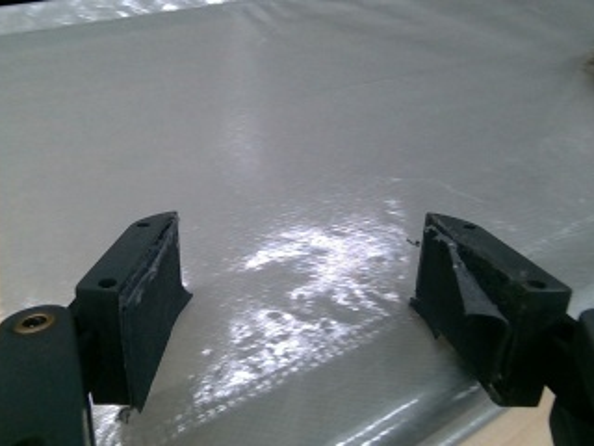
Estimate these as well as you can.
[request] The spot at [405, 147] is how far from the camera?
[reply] around 21.6 cm
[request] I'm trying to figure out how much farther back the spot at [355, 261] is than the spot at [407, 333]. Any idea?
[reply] around 3.8 cm
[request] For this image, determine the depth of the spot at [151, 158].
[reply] around 19.2 cm
